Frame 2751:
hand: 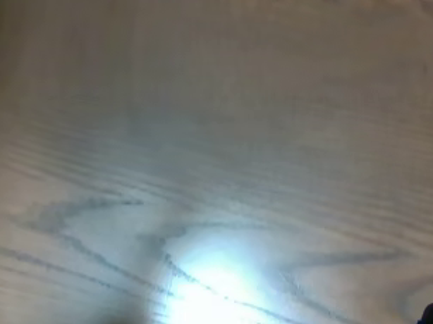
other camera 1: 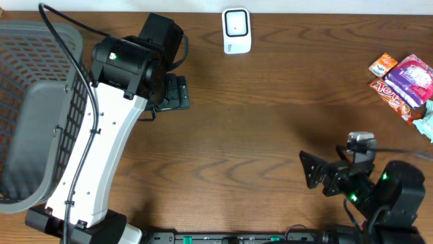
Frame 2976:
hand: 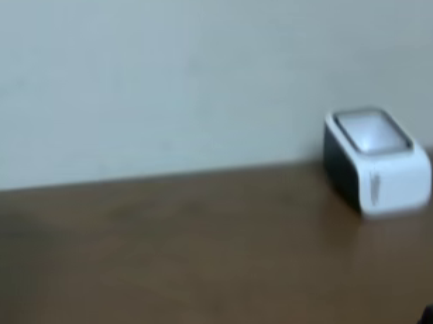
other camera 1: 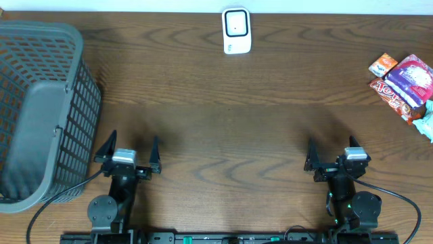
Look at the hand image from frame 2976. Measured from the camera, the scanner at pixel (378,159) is 20 inches away.
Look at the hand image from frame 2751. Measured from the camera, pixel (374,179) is 15 inches away.
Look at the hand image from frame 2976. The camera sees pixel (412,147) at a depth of 21 inches.
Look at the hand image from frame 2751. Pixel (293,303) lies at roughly 15 inches from the camera.
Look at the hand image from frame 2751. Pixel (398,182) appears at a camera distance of 15 inches.
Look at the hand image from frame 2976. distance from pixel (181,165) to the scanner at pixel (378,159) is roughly 10 inches
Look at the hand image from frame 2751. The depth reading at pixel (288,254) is 15 inches.
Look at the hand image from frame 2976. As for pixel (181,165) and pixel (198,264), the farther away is pixel (181,165).
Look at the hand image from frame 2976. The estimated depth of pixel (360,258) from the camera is 18 inches.
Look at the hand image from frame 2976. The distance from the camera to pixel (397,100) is 26 inches.
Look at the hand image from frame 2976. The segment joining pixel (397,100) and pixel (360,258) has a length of 12 inches.
